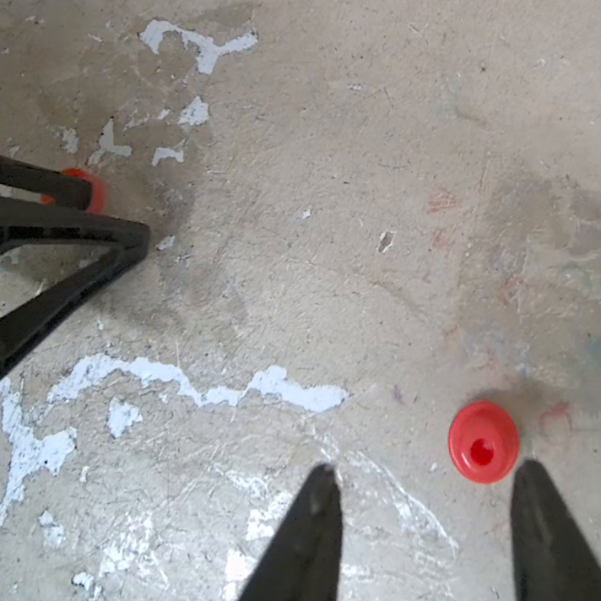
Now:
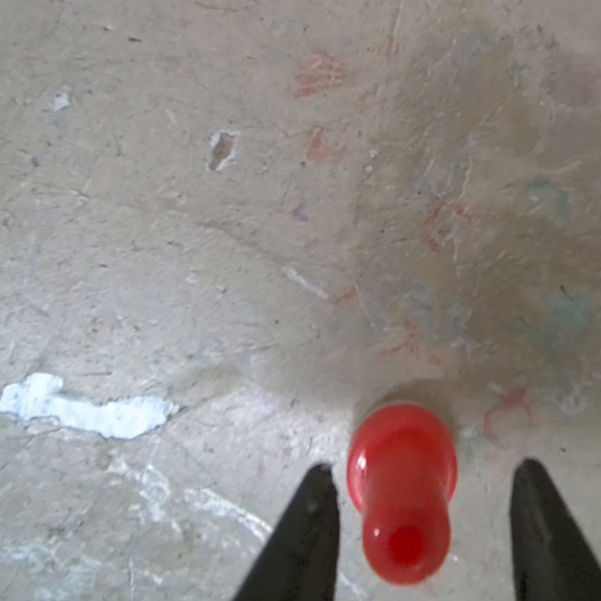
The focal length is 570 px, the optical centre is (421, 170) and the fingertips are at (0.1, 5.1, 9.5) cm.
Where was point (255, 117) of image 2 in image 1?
[405, 224]
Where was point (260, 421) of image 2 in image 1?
[396, 408]
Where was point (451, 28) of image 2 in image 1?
[515, 176]
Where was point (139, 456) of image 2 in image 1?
[323, 424]
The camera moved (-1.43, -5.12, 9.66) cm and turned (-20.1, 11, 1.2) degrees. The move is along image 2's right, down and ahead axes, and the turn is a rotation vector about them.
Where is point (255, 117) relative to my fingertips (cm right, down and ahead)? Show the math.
In image 1: (405, 224)
Lens distortion: small, but non-square pixels can throw off triangulation
Depth ≈ 13.7 cm
Right of the camera = (x − centre x) × depth / focal length = (255 − 421) × 13.7 / 570 = -4.0 cm
Down from the camera = (y − centre y) × depth / focal length = (117 − 170) × 13.7 / 570 = -1.3 cm
Offset = (right, down, depth) − fingertips = (-4.0, -1.3, 13.7) − (0.1, 5.1, 9.5) = (-4.1, -6.4, 4.2) cm
If I closed now, would that point be between the fingertips? no
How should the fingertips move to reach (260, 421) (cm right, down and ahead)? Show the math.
In image 1: (396, 408)
Lens distortion: small
With the camera's turn undone = (396, 408) rotated by (20.1, -11, -1.2) degrees = (292, 200)
Parallax in y = 200 − 421 = -221 px
Pixels from centre = 200 − 170 = 30 px
Depth = (focal length × move down − pixels from centre × move ahead) / parallax = (570 × (-5.12) − 30 × 9.66) / (-221) = (-2918.4 − 289.8) / (-221) = -3208.2 / (-221) = 14.5 cm
Right of the camera ≈ -4.1 cm
Down from the camera ≈ 6.0 cm
Offset = (right, down, depth) − fingertips = (-4.1, 6.0, 14.5) − (0.1, 5.1, 9.5) = (-4.2, 0.9, 5.0) cm
If I closed now, would that point be between the fingertips? no
